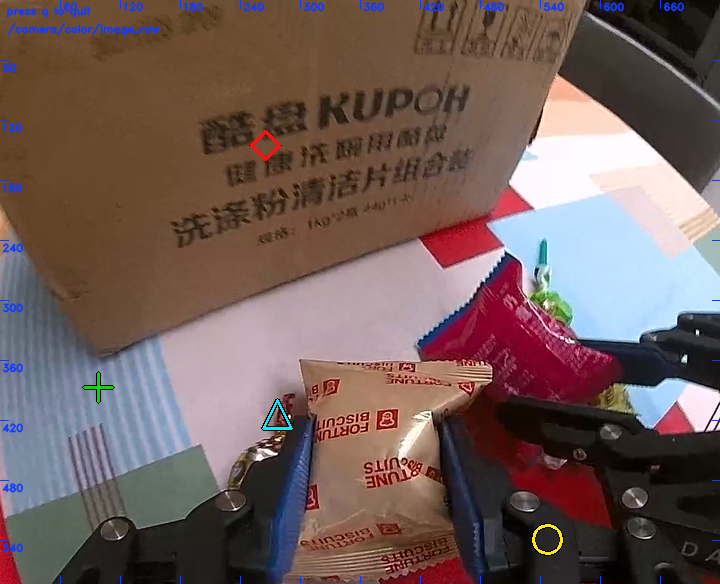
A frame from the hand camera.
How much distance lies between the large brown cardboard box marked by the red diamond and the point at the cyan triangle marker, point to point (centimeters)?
Roughly 10cm
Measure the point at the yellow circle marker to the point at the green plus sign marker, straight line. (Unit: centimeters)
Roughly 17cm
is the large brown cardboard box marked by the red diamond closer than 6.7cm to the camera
No
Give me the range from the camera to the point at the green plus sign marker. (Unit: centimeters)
Roughly 15cm
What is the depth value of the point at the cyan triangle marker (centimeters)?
Roughly 15cm
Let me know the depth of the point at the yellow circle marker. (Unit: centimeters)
Roughly 6cm
